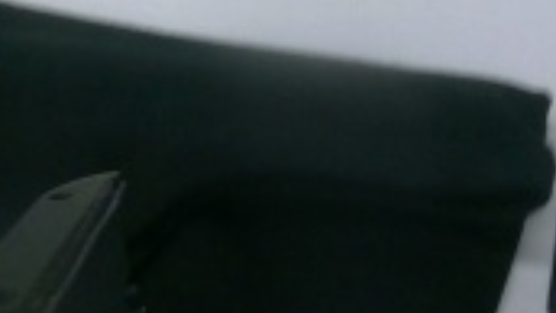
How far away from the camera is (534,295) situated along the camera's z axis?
0.161 meters

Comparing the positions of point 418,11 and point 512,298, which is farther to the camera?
point 418,11

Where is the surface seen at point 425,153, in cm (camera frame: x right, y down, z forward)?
(3.7, -0.1, 17.9)

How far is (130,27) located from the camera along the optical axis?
222 millimetres

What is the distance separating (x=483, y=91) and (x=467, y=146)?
0.021 metres

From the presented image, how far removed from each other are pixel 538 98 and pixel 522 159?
0.94 inches

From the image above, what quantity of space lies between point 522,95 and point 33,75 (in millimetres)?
139

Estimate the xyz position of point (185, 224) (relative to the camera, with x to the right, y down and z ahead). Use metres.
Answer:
(-0.023, 0.017, 0.176)

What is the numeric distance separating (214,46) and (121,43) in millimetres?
28

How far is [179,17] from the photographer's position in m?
0.229

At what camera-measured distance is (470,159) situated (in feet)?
0.580

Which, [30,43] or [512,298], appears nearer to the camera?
[512,298]

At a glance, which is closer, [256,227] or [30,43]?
[256,227]

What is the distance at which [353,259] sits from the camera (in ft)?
0.549

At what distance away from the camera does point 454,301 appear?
0.159m

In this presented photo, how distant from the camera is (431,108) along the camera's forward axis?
18.8 centimetres

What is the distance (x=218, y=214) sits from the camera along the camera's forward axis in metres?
0.177

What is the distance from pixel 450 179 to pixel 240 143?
0.178 feet

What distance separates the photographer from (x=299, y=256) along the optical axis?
16.9 cm

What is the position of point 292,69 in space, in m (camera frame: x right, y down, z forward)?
(0.004, -0.025, 0.203)

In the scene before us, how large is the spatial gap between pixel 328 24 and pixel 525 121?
0.069 m
